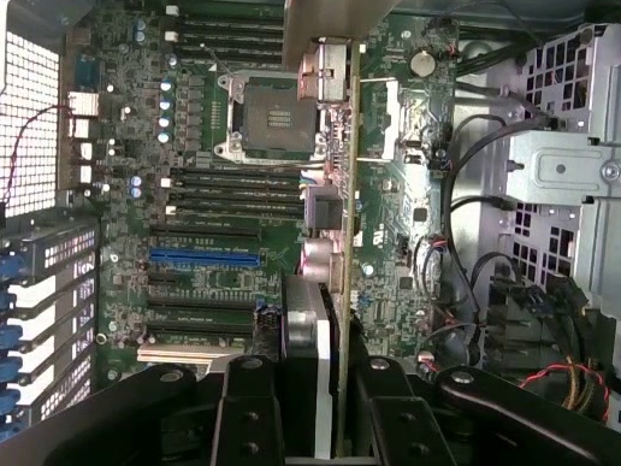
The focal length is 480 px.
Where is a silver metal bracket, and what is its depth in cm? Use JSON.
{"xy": [555, 167], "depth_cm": 31.0}
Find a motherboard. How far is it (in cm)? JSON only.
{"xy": [212, 155], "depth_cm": 38.6}
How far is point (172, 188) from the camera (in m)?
0.384
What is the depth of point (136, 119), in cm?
38.4
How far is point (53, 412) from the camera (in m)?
0.316
